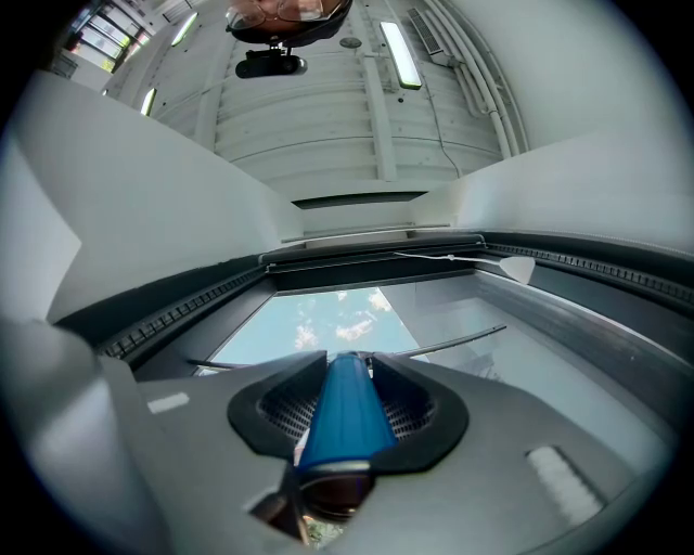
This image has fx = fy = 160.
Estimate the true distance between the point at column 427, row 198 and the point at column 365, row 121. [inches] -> roughly 43.4 in
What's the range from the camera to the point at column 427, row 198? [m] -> roughly 0.860 m
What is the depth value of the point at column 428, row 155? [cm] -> roughly 132.8 cm
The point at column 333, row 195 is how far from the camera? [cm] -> roughly 117.0 cm
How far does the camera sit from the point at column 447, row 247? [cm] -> roughly 42.2 cm
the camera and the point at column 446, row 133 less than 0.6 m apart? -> nope
